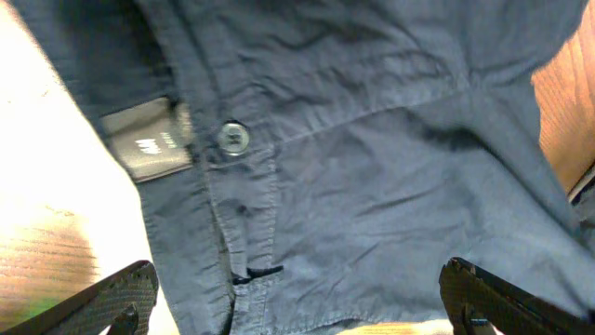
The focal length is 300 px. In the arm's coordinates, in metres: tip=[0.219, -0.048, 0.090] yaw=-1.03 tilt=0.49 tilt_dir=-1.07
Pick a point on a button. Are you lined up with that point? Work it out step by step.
Button: at (234, 138)
Where the gripper would land: (214, 152)
Error right in the picture ≈ 0.012 m
Error up in the picture ≈ 0.007 m
Picture right, in the arm's axes = (cos(yaw), sin(yaw)) = (cos(-1.03), sin(-1.03)) = (0.515, -0.857)
Picture up, in the arm's axes = (-sin(yaw), cos(yaw)) = (0.857, 0.515)
Move = error right * picture right + error up * picture up = 0.012 * (0.515, -0.857) + 0.007 * (0.857, 0.515) = (0.012, -0.007) m
Goal = tip + move = (0.219, -0.048) + (0.012, -0.007) = (0.231, -0.055) m
Distance to move = sqrt(0.012^2 + (-0.007)^2) = 0.014 m
Lined up (within 0.02 m)? 0.014 < 0.02, so yes
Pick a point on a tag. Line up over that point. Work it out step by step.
Tag: at (150, 139)
Where the gripper would land: (214, 152)
Error right in the picture ≈ -0.033 m
Error up in the picture ≈ 0.014 m
Picture right, in the arm's axes = (cos(yaw), sin(yaw)) = (cos(-1.03), sin(-1.03)) = (0.515, -0.857)
Picture up, in the arm's axes = (-sin(yaw), cos(yaw)) = (0.857, 0.515)
Move = error right * picture right + error up * picture up = -0.033 * (0.515, -0.857) + 0.014 * (0.857, 0.515) = (-0.005, 0.035) m
Goal = tip + move = (0.219, -0.048) + (-0.005, 0.035) = (0.214, -0.013) m
Distance to move = sqrt((-0.005)^2 + 0.035^2) = 0.035 m
Lined up before the move (within 0.02 m)? 0.035 >= 0.02, so no
